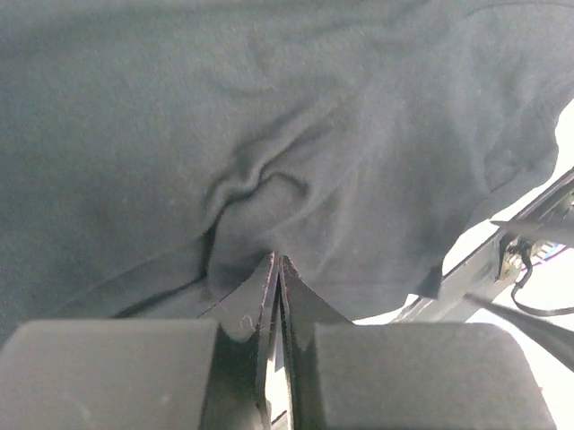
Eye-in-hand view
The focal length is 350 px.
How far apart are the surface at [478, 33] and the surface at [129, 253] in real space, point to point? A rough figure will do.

Roughly 180 mm

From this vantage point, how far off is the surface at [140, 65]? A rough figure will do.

Roughly 101 mm

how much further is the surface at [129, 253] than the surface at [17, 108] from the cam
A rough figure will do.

Roughly 37 mm

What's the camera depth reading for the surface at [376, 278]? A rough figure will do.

Roughly 224 mm

